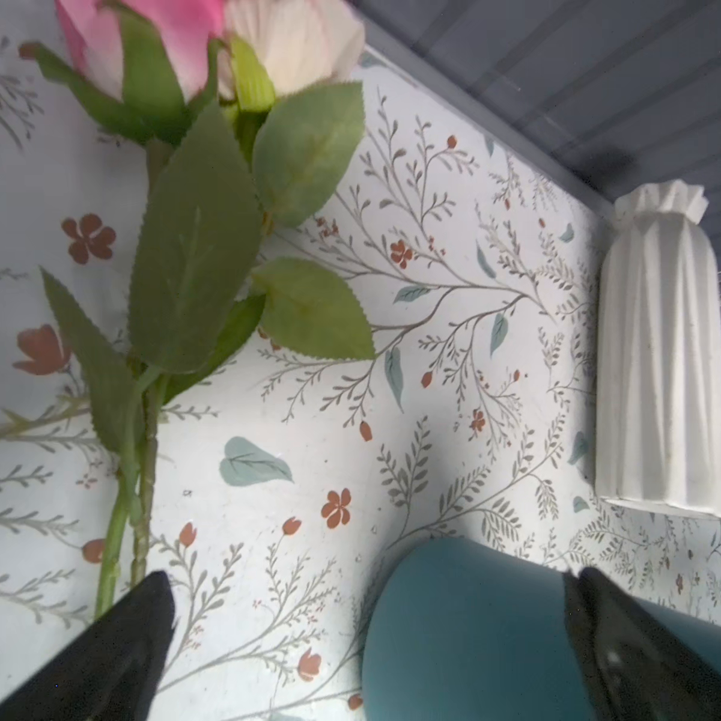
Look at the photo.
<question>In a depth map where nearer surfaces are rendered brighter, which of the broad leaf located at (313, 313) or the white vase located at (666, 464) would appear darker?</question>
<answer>The white vase.</answer>
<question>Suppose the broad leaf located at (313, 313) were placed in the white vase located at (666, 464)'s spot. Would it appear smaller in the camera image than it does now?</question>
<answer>Yes.</answer>
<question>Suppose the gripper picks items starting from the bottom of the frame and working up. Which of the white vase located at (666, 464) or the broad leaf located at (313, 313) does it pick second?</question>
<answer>The broad leaf.</answer>
